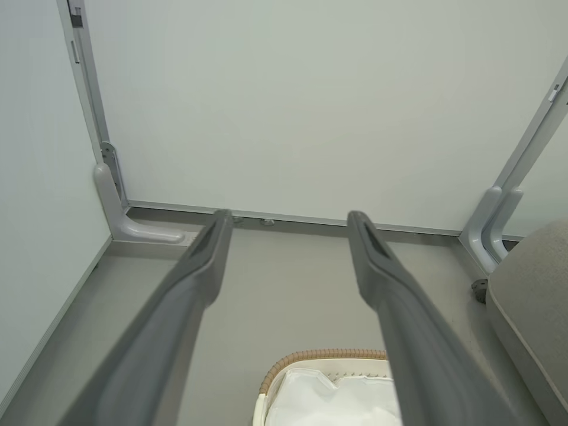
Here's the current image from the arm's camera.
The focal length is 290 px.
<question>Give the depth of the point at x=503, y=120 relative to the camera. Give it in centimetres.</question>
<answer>66.4 centimetres</answer>
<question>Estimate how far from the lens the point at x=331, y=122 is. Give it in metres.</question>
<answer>0.661 metres</answer>
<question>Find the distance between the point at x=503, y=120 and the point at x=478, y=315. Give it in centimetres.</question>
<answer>47.8 centimetres</answer>
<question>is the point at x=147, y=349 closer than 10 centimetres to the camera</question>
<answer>yes</answer>
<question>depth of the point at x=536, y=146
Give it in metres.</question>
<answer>0.703 metres</answer>
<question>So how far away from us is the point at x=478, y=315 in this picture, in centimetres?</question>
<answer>70.3 centimetres</answer>
